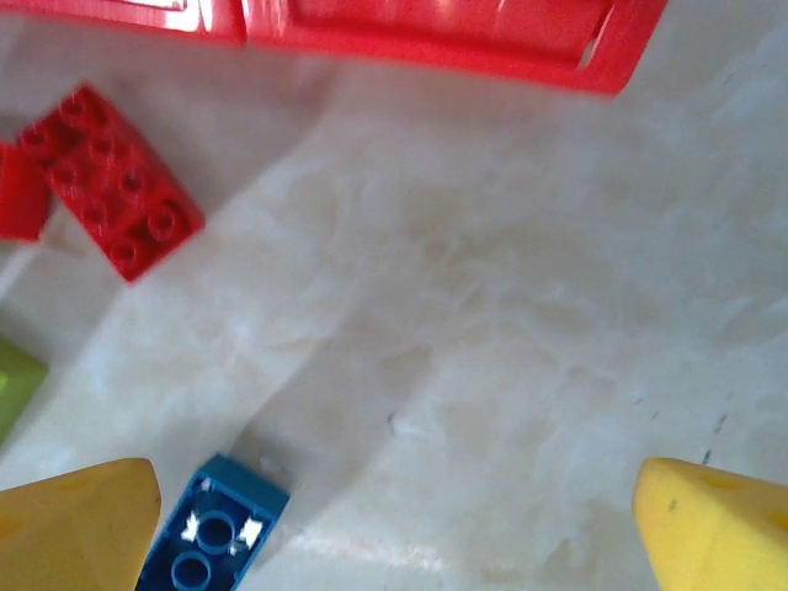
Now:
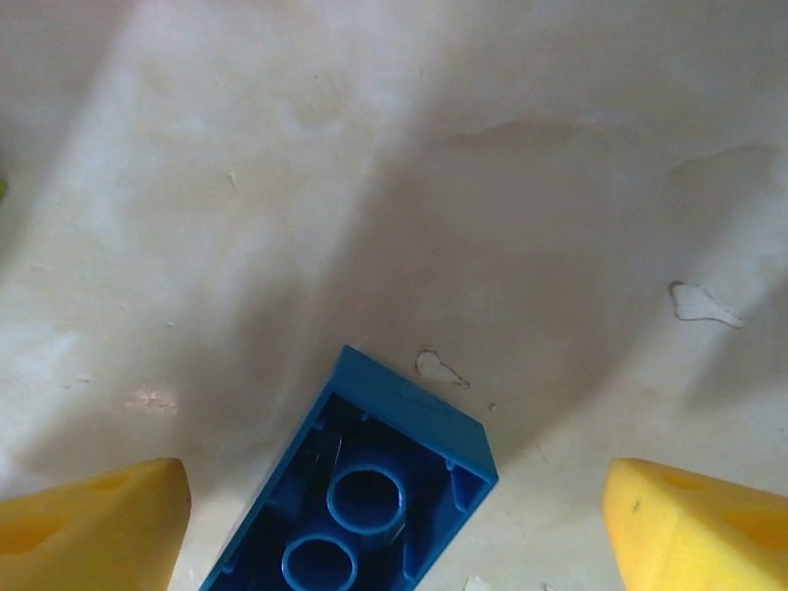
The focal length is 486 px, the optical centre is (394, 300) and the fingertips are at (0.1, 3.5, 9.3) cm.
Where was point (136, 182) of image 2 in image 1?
[115, 367]
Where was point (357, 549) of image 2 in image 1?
[212, 563]
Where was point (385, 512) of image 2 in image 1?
[225, 542]
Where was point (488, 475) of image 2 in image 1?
[275, 516]
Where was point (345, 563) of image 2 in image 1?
[205, 571]
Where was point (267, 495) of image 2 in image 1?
[165, 529]
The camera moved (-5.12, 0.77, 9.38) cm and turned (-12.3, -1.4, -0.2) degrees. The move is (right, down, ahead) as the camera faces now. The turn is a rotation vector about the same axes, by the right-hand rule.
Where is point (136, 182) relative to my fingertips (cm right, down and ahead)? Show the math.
In image 1: (115, 367)
Lens distortion: small
Corrected for the turn = (115, 367) rotated by (12.3, 1.4, 0.2) degrees = (132, 261)
Shift in y = 261 − 182 = 79 px
Pixels from centre = 261 − 300 = -39 px
Depth = (focal length × move down − pixels from centre × move ahead) / shift = (486 × 0.77 − (-39) × 9.38) / 79 = (374.22 − (-365.82)) / 79 = 740.04 / 79 = 9.4 cm
Right of the camera = (x − centre x) × depth / focal length = (136 − 394) × 9.4 / 486 = -5.0 cm
Down from the camera = (y − centre y) × depth / focal length = (182 − 300) × 9.4 / 486 = -2.3 cm
Offset = (right, down, depth) − fingertips = (-5.0, -2.3, 9.4) − (0.1, 3.5, 9.3) = (-5.1, -5.8, 0.1) cm
Would closing now pinch that exact spot? no
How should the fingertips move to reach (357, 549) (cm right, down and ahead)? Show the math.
In image 1: (212, 563)
Lens distortion: small
Corrected for the turn = (212, 563) rotated by (12.3, 1.4, 0.2) degrees = (239, 438)
Shift in x = 239 − 357 = -118 px
Pixels from centre = 239 − 394 = -155 px
Depth = (focal length × move right − pixels from centre × move ahead) / shift = (486 × (-5.12) − (-155) × 9.38) / (-118) = (-2488.32 − (-1453.9)) / (-118) = -1034.42 / (-118) = 8.8 cm
Right of the camera = (x − centre x) × depth / focal length = (357 − 394) × 8.8 / 486 = -0.7 cm
Down from the camera = (y − centre y) × depth / focal length = (549 − 300) × 8.8 / 486 = 4.5 cm
Offset = (right, down, depth) − fingertips = (-0.7, 4.5, 8.8) − (0.1, 3.5, 9.3) = (-0.8, 1.0, -0.5) cm
Would closing now pinch that exact spot? yes
